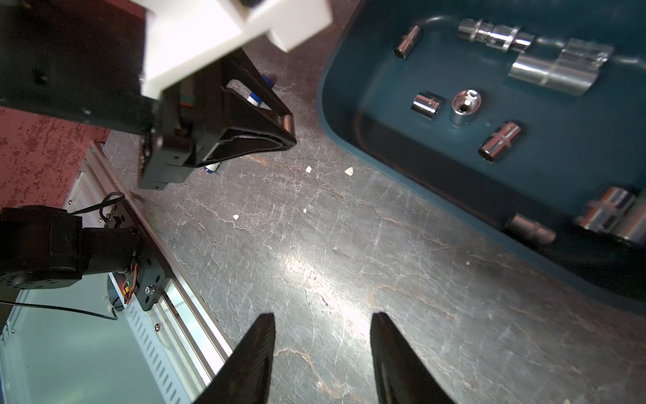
end effector tip to the shallow dark teal tub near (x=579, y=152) distance:
8.4 inches
